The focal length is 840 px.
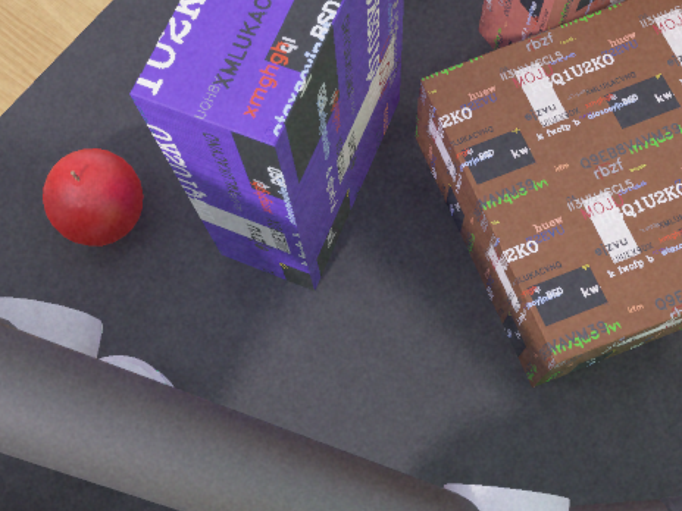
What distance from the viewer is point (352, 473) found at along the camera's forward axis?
32.5cm

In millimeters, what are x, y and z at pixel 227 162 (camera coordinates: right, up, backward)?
(-52, 43, -382)

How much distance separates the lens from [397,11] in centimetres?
47.1

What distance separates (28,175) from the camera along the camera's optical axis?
58.0 centimetres

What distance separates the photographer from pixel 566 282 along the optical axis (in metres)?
0.458

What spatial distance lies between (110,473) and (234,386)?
0.236m

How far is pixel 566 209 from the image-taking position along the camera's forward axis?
471 mm

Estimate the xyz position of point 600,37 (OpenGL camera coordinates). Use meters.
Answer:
(0.152, 0.128, -0.505)

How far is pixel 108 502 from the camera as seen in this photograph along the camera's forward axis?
1.660 ft

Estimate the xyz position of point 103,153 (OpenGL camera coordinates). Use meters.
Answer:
(-0.151, 0.065, -0.528)

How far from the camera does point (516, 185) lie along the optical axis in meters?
0.477

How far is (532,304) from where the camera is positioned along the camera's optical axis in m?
0.455

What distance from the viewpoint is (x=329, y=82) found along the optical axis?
1.274 feet
